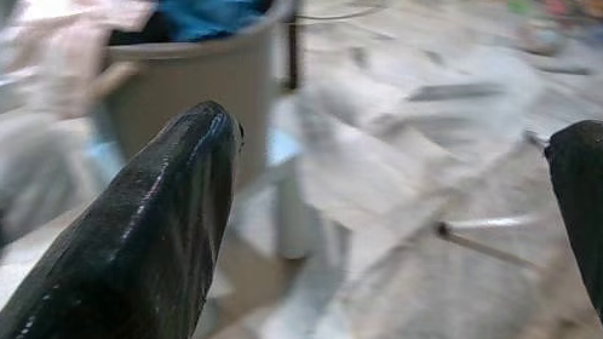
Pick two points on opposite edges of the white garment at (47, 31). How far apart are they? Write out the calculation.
Physical span ~ 10.9 cm
Edge pixels: (12, 12), (102, 61)
Span in pixels = sqrt((102 - 12)**2 + (61 - 12)**2) = 102 px
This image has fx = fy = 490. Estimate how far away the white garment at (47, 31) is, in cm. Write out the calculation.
Depth = focal length * physical span / span in pixels = 490 * 10.9 / 102 = 52.4 cm
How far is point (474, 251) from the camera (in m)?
1.08
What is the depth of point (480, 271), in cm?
103.5
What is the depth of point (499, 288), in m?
1.00
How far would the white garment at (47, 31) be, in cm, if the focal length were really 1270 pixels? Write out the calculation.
Depth = focal length * physical span / span in pixels = 1270 * 10.9 / 102 = 135.7 cm
